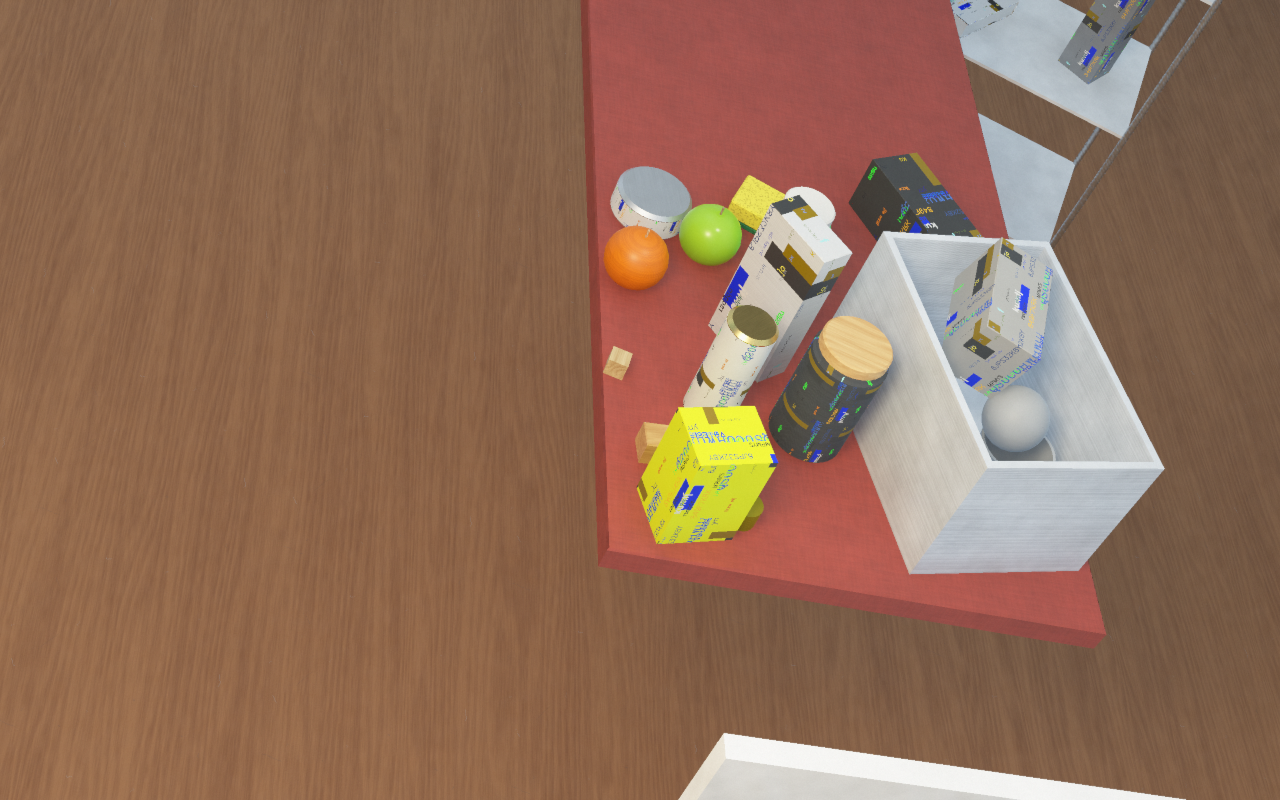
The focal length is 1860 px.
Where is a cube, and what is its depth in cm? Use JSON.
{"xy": [617, 363], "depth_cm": 184.7}
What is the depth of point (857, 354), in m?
1.782
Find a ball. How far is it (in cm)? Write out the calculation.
Pixel: (1015, 419)
Edge pixels: (999, 393), (1033, 446)
Span in pixels = √((1033 − 999)² + (446 − 393)²) = 63 px
Real span ≈ 6.2 cm
Distance = focal length × real span ÷ span in pixels = 1860 × 6.2 ÷ 63 = 183.0 cm
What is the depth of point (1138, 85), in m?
3.195
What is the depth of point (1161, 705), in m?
3.057
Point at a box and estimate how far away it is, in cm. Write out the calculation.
Pixel: (997, 318)
Edge pixels: (983, 394), (1011, 243)
Span in pixels = √((1011 − 983)² + (394 − 243)²) = 154 px
Real span ≈ 15.3 cm
Distance = focal length × real span ÷ span in pixels = 1860 × 15.3 ÷ 154 = 184.8 cm
